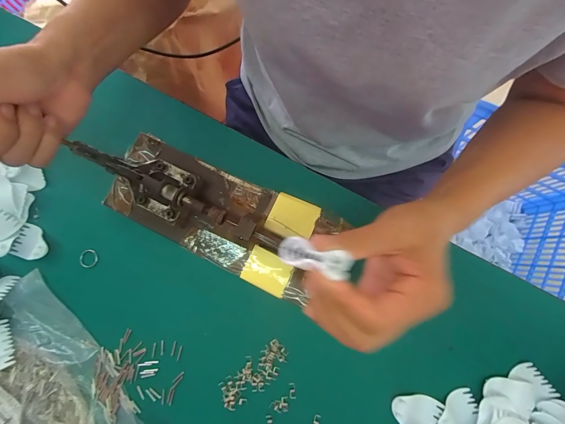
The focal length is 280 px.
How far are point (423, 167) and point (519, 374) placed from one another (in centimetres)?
28.5

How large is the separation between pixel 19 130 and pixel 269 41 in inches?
8.18

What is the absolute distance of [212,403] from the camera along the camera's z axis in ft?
1.007

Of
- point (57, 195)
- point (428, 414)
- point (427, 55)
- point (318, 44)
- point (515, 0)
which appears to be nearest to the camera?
point (515, 0)

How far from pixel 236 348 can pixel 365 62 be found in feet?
1.011

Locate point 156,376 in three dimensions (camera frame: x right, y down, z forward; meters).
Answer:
(-0.138, 0.181, 0.313)

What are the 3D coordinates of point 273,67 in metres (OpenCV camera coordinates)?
(-0.008, -0.137, 0.269)

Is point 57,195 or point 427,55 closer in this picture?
point 427,55

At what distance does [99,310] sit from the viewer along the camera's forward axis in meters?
0.325

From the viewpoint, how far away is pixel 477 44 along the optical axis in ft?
0.620

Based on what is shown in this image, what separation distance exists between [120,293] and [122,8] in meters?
0.300

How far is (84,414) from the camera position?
1.000 ft

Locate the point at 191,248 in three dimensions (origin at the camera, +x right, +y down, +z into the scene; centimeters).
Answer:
(-10.3, 4.2, 32.5)

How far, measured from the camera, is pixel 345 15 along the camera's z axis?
0.676ft

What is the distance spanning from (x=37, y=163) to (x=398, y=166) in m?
0.422

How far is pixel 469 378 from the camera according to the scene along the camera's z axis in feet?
0.981

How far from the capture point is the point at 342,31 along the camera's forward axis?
8.53 inches

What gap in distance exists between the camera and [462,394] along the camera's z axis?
0.293 m

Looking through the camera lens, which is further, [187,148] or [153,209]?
[187,148]

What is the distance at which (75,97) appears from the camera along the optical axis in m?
0.247

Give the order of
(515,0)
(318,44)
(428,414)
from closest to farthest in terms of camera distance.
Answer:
(515,0) → (318,44) → (428,414)

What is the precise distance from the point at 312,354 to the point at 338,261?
184mm

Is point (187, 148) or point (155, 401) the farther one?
point (187, 148)
